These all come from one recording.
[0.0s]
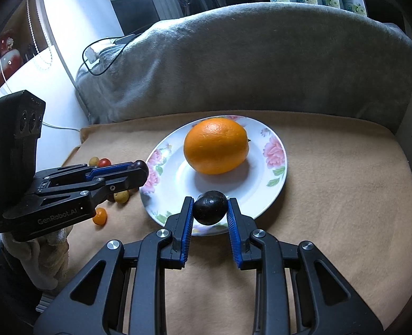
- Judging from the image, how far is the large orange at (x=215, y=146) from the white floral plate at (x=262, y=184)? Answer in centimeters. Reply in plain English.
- Roughly 6.2cm in a straight line.
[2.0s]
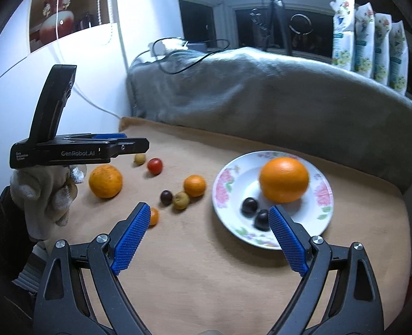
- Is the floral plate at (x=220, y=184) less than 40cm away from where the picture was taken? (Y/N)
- Y.
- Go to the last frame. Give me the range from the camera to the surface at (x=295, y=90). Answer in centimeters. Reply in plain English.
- Roughly 21.6cm from the viewpoint.
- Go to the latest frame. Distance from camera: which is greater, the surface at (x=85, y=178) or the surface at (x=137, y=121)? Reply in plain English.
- The surface at (x=137, y=121) is the more distant one.
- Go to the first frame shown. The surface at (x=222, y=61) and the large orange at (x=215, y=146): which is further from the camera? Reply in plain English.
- I'd go with the surface at (x=222, y=61).
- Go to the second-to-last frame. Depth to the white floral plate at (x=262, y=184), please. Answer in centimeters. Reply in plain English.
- Maybe 15.9cm.
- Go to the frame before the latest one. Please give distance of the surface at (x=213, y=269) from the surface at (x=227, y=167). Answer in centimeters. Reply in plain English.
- It's about 10.6cm.
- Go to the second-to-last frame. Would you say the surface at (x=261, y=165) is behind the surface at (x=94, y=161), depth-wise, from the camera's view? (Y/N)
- N.
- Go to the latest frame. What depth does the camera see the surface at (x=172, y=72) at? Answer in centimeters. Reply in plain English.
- 32.6cm, roughly.
